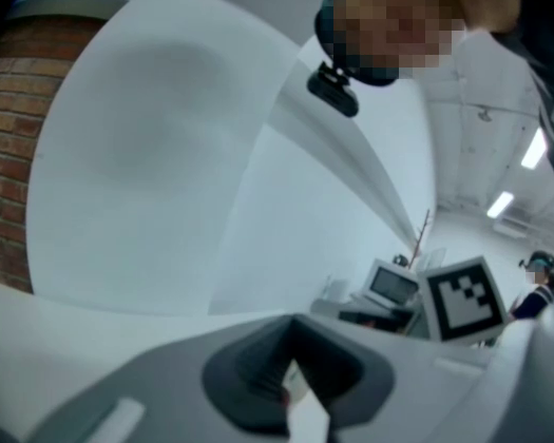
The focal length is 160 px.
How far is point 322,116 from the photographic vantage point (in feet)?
1.765

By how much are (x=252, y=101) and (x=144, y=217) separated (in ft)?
0.962

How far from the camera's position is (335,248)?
860mm

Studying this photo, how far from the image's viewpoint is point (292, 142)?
0.546 m

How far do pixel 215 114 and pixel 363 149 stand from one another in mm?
635

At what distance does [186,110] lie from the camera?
0.744 ft

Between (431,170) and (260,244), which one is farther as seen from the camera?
(431,170)

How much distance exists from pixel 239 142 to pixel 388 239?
1.703 meters

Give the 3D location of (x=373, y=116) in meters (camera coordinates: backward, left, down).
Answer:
(-0.546, -0.394, -0.457)

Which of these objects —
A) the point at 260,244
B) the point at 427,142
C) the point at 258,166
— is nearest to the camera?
the point at 258,166

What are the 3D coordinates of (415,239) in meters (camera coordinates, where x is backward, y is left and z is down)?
(-2.036, -2.240, 0.261)

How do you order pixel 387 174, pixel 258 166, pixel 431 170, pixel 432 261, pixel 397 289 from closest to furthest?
pixel 258 166 → pixel 397 289 → pixel 387 174 → pixel 431 170 → pixel 432 261

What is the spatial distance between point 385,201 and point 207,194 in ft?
4.301

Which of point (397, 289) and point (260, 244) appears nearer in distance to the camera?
point (260, 244)

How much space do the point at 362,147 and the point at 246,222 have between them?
587mm

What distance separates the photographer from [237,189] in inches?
12.40

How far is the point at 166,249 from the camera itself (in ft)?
0.857

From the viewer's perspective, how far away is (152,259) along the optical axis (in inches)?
9.83

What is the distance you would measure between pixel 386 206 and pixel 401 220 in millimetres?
591

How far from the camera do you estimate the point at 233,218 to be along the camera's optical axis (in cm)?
49.7

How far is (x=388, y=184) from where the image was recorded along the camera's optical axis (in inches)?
32.91

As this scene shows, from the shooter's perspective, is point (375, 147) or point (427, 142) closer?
point (375, 147)

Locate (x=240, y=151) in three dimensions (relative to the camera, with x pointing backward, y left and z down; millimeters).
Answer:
(-298, 73, -137)
